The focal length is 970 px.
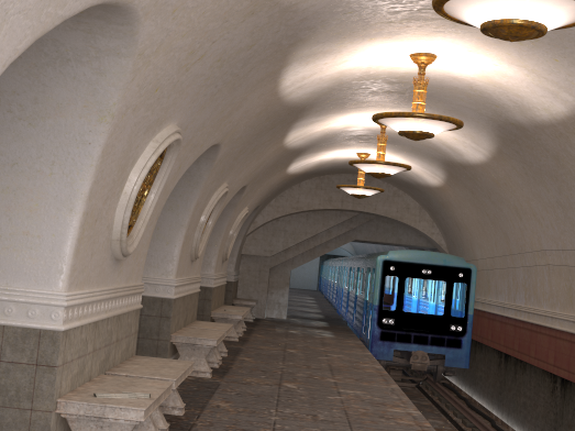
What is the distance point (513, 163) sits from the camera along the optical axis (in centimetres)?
1442

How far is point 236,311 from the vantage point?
19.5 metres

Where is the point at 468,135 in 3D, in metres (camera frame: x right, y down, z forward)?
(2.75, -1.21, 14.82)

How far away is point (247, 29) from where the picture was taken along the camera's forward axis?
24.7 ft

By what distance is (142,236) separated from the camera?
9.28 m

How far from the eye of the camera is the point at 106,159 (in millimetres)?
6671

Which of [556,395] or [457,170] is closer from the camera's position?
[556,395]

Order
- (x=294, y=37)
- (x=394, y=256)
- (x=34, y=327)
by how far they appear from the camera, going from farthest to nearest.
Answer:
(x=394, y=256) > (x=294, y=37) > (x=34, y=327)

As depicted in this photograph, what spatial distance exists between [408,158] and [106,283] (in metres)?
12.5

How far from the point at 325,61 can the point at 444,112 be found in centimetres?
403

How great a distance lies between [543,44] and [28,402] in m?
5.77

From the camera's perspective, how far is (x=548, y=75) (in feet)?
33.2

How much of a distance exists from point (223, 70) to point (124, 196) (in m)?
1.42

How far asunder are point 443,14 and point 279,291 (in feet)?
71.0

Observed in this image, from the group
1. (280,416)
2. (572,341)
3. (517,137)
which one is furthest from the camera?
(572,341)

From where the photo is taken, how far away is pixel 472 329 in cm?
2103

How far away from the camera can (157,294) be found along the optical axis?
494 inches

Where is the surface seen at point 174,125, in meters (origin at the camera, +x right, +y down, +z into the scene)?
(-0.95, -0.75, 8.14)

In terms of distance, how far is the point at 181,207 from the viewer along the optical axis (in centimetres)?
1244

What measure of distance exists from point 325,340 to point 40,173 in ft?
49.5

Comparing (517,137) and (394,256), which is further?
(394,256)

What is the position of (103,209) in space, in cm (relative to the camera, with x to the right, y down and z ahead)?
(-136, -5, 721)

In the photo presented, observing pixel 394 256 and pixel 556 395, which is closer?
pixel 556 395
